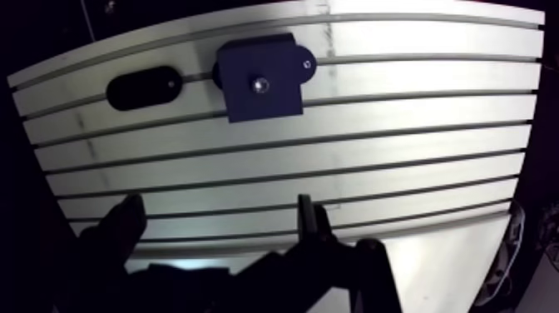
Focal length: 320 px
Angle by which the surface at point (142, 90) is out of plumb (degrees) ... 84°
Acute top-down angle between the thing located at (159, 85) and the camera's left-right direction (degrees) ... 5°
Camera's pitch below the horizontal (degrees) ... 62°
